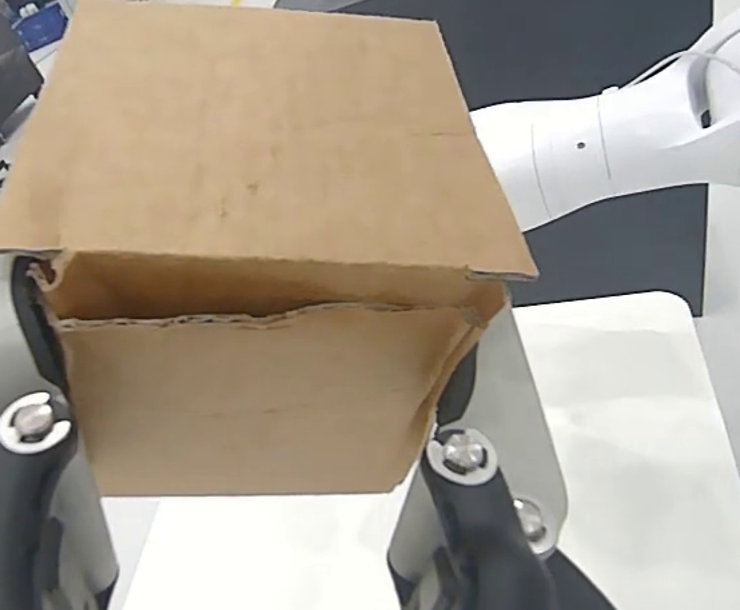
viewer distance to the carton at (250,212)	10 cm
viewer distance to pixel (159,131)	10 cm
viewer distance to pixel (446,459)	9 cm
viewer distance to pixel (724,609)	54 cm
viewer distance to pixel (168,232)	9 cm
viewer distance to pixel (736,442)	137 cm
